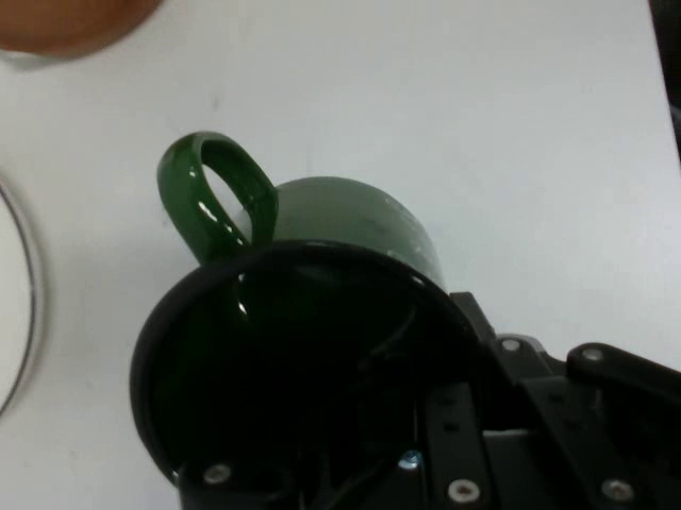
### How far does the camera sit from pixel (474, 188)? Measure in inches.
Maybe 11.7 inches.

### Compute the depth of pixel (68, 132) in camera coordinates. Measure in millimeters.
324 millimeters, roughly.

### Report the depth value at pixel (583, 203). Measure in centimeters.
It's 28.9 centimeters away.

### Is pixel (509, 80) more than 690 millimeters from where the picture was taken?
nope

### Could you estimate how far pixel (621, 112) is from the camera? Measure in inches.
11.3 inches or so.

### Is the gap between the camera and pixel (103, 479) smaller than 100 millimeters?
nope

